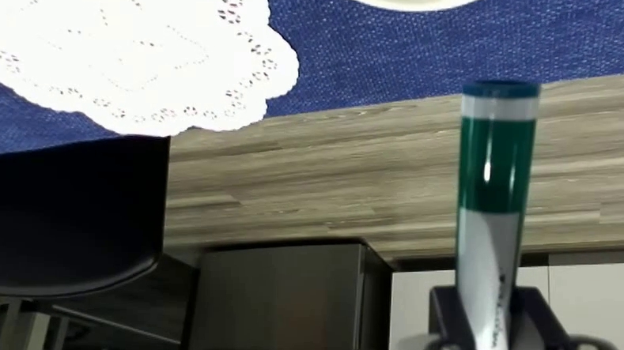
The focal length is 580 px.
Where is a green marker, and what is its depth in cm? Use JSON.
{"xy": [497, 101], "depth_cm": 13.6}
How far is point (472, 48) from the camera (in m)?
0.397
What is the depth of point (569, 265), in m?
2.993
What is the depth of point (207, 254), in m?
3.267
